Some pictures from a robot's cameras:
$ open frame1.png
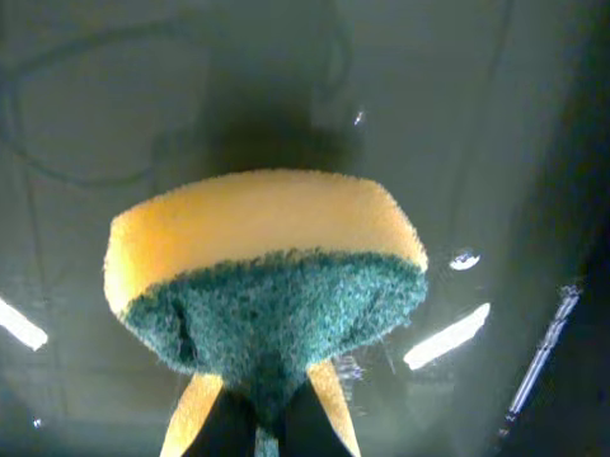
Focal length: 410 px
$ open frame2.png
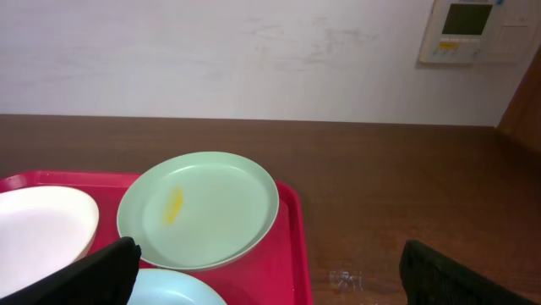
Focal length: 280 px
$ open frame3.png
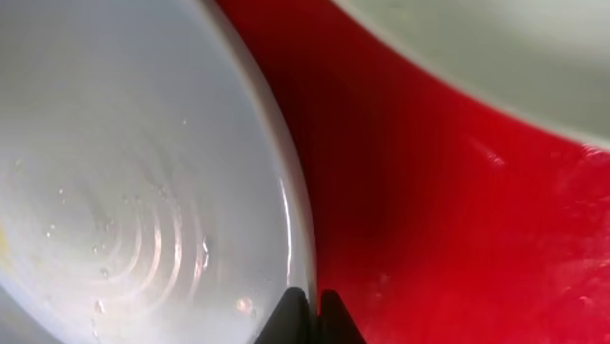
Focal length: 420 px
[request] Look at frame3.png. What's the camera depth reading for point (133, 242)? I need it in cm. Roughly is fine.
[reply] Approximately 12 cm.
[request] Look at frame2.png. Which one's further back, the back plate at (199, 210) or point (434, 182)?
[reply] Point (434, 182) is more distant.
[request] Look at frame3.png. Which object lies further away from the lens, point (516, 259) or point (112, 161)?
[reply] Probably point (112, 161).
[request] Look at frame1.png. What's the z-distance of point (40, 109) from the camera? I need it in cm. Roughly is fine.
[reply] Maybe 8 cm.
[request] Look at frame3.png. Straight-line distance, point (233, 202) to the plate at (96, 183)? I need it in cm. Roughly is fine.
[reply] It's about 5 cm.
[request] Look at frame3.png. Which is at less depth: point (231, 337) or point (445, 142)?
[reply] Going with point (445, 142).
